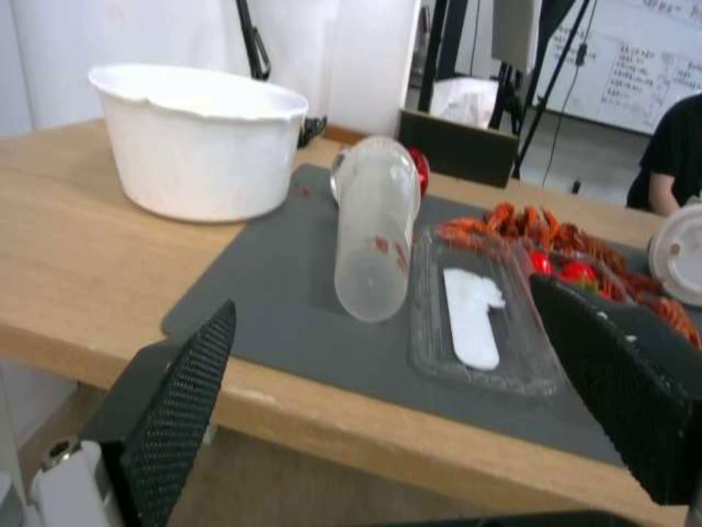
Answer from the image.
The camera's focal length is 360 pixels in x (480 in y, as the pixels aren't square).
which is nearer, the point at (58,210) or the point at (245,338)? The point at (245,338).
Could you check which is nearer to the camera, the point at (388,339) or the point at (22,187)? The point at (388,339).
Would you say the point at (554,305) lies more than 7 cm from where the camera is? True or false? True.
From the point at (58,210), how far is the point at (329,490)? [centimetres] 89.8 cm.
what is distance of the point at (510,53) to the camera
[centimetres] 132.0 cm.
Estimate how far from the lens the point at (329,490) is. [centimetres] 103.5 cm.
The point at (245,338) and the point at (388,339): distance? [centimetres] 10.8 cm.
